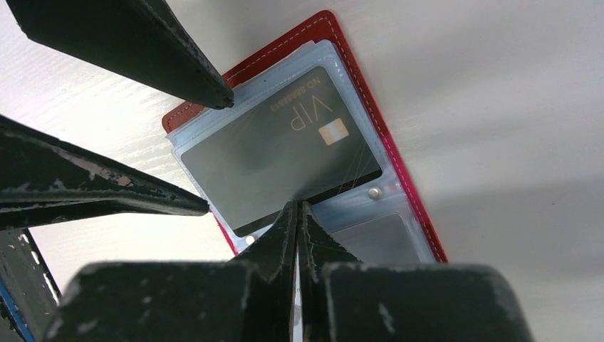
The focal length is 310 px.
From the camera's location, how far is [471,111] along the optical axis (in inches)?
4.81

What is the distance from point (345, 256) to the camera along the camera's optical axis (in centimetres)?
8.2

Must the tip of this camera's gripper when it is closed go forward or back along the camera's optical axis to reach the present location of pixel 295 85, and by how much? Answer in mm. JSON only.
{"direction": "back", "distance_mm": 18}

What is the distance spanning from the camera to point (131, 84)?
169 millimetres

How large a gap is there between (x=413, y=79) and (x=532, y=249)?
8.7 centimetres

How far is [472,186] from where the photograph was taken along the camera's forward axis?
129mm

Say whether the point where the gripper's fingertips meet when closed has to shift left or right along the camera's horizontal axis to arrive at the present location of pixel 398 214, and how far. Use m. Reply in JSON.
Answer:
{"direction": "right", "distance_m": 0.045}

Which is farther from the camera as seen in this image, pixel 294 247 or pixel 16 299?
pixel 16 299

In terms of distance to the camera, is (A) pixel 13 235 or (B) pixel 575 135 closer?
(B) pixel 575 135

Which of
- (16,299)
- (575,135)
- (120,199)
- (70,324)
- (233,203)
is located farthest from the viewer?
(16,299)

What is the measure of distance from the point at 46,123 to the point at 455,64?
0.783 ft

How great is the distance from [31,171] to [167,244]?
0.450 feet

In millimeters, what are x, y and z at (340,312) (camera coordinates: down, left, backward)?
(14, -4, -31)

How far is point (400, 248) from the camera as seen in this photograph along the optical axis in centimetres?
13.7

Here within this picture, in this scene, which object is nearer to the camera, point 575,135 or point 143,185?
point 143,185

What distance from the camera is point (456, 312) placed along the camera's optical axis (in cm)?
3.1

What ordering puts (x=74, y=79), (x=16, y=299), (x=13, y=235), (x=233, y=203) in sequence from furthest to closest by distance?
(x=16, y=299)
(x=13, y=235)
(x=74, y=79)
(x=233, y=203)

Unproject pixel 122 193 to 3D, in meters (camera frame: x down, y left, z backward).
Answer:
(0.006, 0.051, -0.087)

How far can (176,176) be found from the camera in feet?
0.578

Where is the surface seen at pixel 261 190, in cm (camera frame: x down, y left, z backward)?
(0.9, 1.9, -15.2)

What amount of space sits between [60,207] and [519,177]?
0.170 meters

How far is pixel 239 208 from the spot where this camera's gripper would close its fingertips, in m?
0.031

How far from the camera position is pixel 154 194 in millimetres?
97

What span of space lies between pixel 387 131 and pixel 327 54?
0.041 meters

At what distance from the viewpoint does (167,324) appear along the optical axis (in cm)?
3.0

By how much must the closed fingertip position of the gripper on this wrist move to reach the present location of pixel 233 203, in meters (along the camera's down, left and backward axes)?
(-0.001, 0.033, -0.009)

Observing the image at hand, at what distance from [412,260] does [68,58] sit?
0.218m
